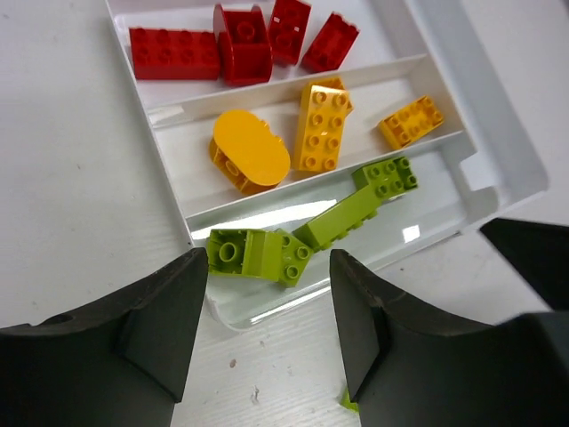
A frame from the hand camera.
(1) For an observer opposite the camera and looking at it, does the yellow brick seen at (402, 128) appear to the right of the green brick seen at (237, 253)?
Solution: no
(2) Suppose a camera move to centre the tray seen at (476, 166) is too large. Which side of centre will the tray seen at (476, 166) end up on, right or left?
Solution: left
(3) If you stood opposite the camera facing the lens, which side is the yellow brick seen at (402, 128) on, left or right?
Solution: left
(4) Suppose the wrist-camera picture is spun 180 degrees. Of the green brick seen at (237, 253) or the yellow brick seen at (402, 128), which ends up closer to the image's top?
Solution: the green brick
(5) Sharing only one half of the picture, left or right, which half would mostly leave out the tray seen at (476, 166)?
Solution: left
